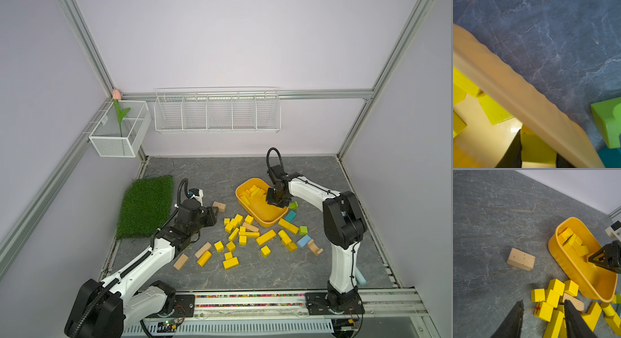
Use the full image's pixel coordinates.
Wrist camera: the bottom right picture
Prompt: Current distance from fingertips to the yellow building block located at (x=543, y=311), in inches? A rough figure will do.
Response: 5 inches

